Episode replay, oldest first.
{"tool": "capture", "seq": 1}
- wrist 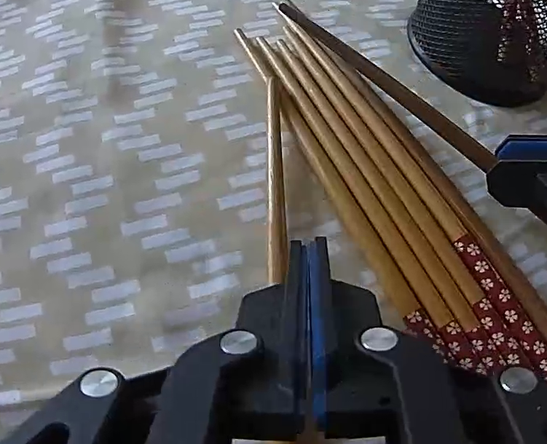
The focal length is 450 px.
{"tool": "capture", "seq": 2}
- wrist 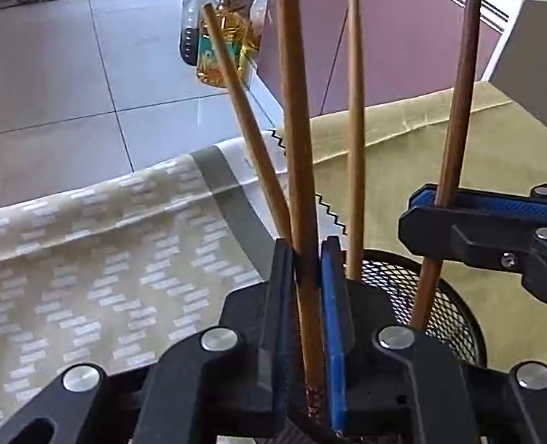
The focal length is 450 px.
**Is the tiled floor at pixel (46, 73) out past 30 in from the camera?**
yes

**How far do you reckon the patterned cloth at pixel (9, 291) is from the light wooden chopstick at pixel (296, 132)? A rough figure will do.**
9 in

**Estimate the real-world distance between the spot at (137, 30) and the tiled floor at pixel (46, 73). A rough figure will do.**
19 in

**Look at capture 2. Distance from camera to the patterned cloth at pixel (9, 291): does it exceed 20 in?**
no

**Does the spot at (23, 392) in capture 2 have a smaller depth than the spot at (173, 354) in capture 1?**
no

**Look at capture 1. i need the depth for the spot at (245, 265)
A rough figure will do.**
6 in

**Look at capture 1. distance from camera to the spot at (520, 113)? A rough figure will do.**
7 in

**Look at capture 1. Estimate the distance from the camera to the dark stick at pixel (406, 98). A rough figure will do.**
7 in

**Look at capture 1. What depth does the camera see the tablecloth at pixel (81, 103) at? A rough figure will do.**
7 in

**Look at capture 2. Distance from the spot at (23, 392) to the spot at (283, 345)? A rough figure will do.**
8 in

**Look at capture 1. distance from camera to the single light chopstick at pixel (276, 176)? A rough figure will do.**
6 in

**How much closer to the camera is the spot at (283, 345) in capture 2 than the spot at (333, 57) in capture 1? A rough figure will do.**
4 in

